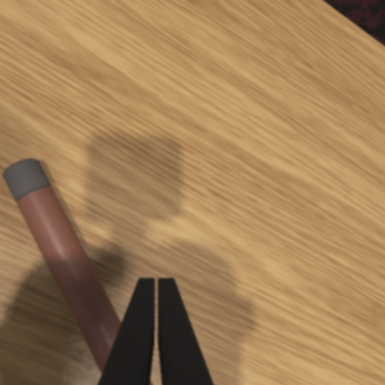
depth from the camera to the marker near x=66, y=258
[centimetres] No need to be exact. Roughly 12 cm.
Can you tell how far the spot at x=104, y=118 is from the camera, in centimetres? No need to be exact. Roughly 15 cm.
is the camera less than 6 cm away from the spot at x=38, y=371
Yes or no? No.
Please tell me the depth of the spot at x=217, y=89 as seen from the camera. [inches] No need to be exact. Roughly 7 in.
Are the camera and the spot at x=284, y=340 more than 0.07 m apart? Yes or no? Yes.
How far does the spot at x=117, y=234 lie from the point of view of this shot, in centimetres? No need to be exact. Roughly 14 cm.
